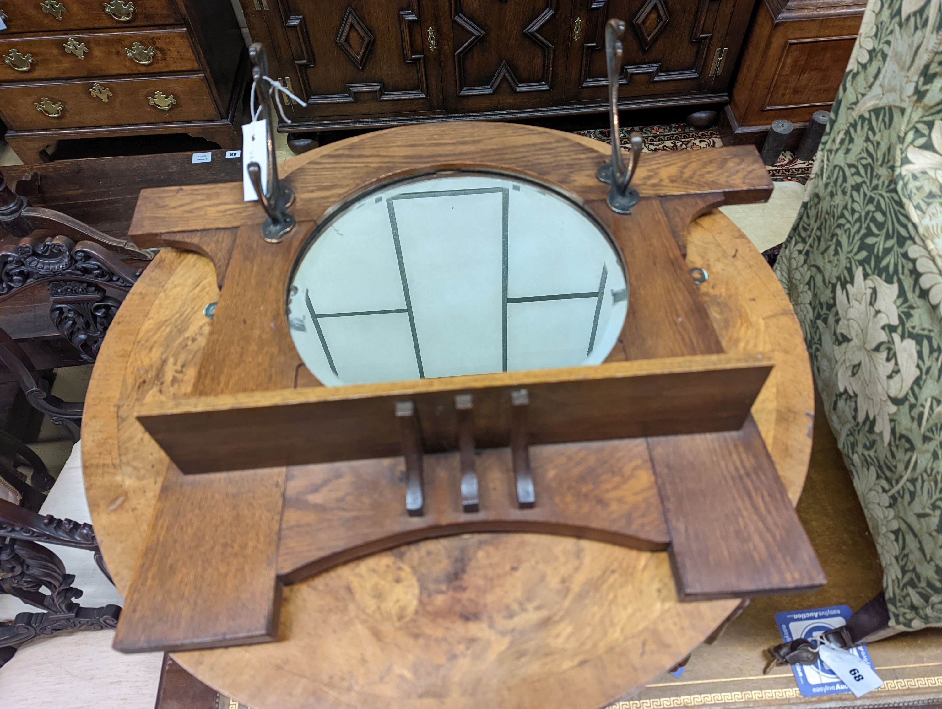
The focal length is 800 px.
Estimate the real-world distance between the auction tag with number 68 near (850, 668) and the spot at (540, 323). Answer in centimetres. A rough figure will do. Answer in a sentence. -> I get 57 cm.
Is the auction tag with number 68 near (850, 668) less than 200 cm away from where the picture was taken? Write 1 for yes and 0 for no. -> 1
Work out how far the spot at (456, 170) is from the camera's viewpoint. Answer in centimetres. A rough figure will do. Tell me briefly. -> Estimated at 92 cm.
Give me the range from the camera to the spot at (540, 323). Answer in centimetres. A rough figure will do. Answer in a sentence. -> I'd say 92 cm.
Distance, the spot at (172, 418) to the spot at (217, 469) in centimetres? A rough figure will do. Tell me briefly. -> Close to 8 cm.
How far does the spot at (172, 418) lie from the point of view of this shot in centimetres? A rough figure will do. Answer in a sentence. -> Its depth is about 65 cm.
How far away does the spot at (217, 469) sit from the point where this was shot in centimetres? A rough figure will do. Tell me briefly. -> Estimated at 71 cm.
